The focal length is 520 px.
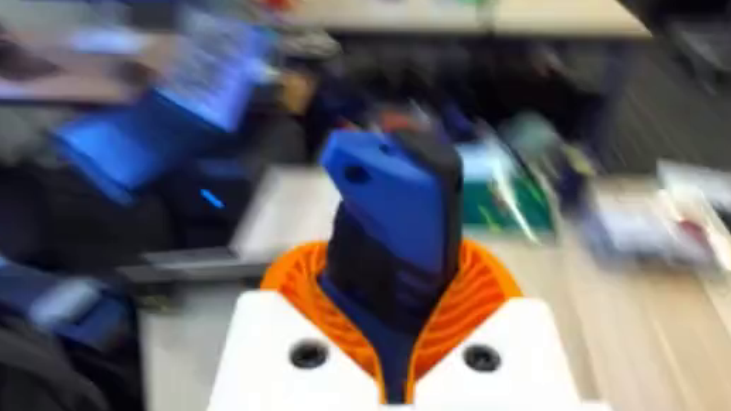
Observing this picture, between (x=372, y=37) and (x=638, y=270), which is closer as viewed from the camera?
(x=638, y=270)

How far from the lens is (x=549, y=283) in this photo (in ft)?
2.290

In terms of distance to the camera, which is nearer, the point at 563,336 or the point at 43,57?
the point at 563,336

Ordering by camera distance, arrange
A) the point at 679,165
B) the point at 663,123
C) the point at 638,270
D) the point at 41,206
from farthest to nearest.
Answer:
the point at 663,123 > the point at 679,165 > the point at 41,206 > the point at 638,270

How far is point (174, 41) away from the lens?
1.840m

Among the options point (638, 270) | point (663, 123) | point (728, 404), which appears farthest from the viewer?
point (663, 123)

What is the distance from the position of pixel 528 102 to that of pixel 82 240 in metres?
1.952

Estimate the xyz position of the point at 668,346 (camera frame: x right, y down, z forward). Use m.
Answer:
(0.363, 0.170, 0.608)

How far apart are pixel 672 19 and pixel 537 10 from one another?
2.675m

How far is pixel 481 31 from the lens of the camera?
188.5 centimetres

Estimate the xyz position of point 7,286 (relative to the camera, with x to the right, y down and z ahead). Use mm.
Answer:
(-317, 72, 466)

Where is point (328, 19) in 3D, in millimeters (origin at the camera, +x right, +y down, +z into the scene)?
(-141, -721, 2008)

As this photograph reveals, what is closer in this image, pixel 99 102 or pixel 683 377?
pixel 683 377

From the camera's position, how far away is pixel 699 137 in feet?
8.689

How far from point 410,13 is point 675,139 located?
1601 millimetres

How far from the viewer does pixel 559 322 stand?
2.108 ft

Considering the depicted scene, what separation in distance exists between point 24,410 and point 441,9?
2012 mm

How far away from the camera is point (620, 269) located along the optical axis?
71.3 centimetres

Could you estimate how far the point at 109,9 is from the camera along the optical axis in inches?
72.40

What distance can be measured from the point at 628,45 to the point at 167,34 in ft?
5.525

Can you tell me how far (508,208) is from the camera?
83.4 centimetres

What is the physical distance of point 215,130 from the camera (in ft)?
3.628

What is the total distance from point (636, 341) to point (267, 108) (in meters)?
1.126
